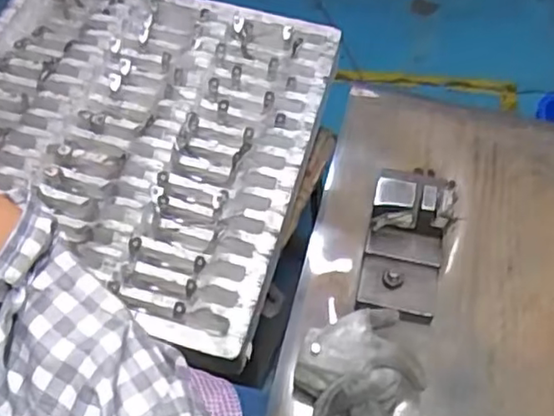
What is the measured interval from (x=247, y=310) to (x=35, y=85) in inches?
19.12

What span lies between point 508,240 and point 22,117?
698 mm

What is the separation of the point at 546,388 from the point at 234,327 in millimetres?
364

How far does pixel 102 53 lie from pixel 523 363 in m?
0.744

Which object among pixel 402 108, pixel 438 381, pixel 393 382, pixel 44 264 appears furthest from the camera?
pixel 402 108

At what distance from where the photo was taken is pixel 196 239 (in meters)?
0.855

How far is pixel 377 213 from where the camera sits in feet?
1.693

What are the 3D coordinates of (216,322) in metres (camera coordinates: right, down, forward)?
(-0.073, 0.137, 0.779)

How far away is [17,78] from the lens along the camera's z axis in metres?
0.967

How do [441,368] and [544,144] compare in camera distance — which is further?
[544,144]

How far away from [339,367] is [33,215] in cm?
23.7

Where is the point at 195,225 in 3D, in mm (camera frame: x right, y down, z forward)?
(-110, 23, 866)

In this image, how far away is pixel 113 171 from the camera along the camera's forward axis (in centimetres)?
88.4

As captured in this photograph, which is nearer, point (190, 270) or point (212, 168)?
point (190, 270)

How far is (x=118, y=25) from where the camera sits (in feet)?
3.293

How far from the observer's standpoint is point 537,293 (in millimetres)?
552

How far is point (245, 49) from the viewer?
1.013m

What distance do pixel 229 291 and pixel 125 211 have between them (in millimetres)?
174

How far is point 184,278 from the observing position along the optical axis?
0.825 m

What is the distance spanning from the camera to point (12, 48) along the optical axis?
0.981 m

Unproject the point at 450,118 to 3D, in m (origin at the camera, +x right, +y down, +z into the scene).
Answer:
(0.172, -0.089, 0.631)

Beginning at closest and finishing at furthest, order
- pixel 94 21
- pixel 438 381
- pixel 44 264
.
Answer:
pixel 44 264
pixel 438 381
pixel 94 21

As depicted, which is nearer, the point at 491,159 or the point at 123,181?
the point at 491,159
